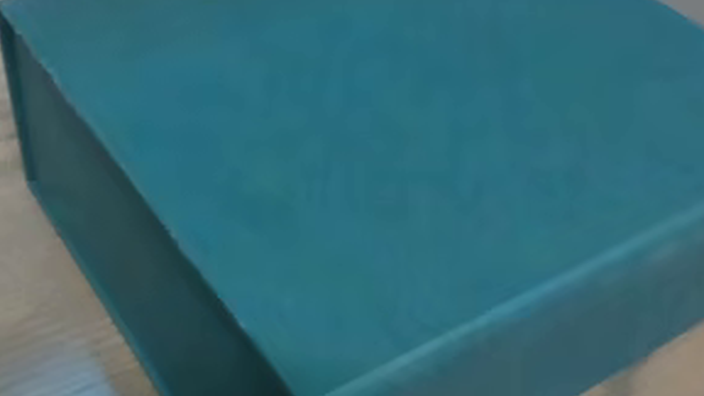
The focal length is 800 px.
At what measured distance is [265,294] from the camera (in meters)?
0.177

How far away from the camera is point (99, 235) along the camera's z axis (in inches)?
9.58

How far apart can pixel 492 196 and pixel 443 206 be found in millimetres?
14

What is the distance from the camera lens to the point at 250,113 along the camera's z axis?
22.4 cm

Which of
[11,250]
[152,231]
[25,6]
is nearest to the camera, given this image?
[152,231]

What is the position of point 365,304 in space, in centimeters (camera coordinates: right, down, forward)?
(0.3, 2.4, 17.9)

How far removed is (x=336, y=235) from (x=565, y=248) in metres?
0.056

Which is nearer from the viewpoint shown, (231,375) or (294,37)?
(231,375)

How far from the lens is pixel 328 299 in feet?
0.586

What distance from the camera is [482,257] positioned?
0.196m

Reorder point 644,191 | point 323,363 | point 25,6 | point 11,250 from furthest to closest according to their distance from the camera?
point 11,250 → point 25,6 → point 644,191 → point 323,363

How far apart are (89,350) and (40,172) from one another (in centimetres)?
7.1

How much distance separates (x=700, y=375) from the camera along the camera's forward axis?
0.945 feet

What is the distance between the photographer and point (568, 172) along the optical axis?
0.737ft

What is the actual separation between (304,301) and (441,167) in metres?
0.062

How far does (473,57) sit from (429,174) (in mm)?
60

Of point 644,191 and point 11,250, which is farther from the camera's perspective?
point 11,250

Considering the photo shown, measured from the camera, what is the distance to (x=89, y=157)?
220mm

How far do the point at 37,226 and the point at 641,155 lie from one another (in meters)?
0.205

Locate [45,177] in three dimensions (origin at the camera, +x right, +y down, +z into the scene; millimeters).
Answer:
(-111, -8, 277)

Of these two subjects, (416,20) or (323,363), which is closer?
(323,363)

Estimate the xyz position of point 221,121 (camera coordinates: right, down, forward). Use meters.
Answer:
(-0.036, -0.021, 0.219)

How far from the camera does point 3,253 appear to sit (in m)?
0.276
